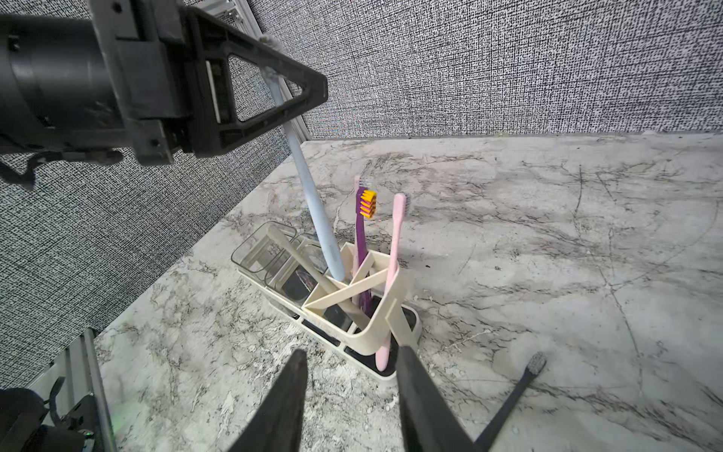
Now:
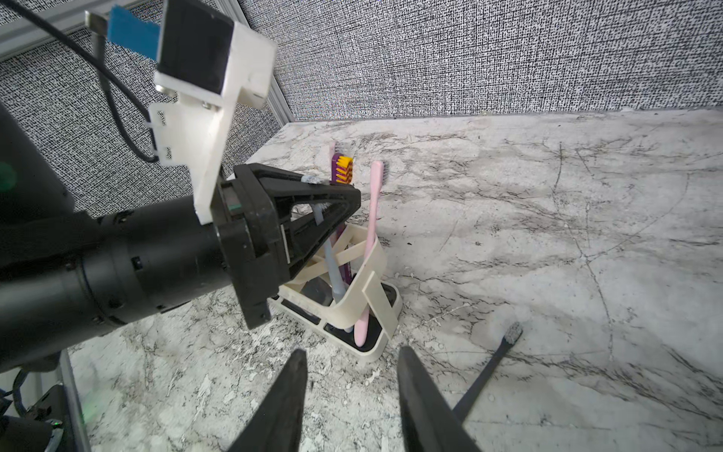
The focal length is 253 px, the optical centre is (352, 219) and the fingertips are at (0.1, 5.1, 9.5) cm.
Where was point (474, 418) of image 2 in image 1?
[498, 450]
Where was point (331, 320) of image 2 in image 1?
[352, 344]
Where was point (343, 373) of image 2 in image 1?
[364, 396]
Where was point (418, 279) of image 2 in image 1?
[437, 303]
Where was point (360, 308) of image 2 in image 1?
[382, 335]
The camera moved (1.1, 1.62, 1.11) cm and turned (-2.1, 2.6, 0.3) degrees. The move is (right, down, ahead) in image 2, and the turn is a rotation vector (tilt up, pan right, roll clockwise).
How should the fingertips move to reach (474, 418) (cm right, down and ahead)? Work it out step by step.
Same point in image 1: (498, 450)
Lens distortion: small, but non-square pixels can throw off triangulation
Estimated depth ≈ 21.6 cm
Right of the camera ≈ 10.5 cm
Down from the camera ≈ 15.8 cm
Offset = (right, down, depth) − fingertips = (10.5, 15.8, 21.6) − (0.1, 5.1, 9.5) = (10.4, 10.7, 12.1) cm
Is that point where the fingertips would close? no
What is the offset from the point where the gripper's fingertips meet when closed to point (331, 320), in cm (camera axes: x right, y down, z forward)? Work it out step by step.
Same point in image 1: (352, 344)
Lens distortion: small, but non-square pixels can throw off triangulation
Estimated depth ≈ 20.9 cm
Right of the camera ≈ -1.7 cm
Down from the camera ≈ 7.8 cm
Offset = (right, down, depth) − fingertips = (-1.7, 7.8, 20.9) − (0.1, 5.1, 9.5) = (-1.8, 2.7, 11.4) cm
Is that point where the fingertips would close? no
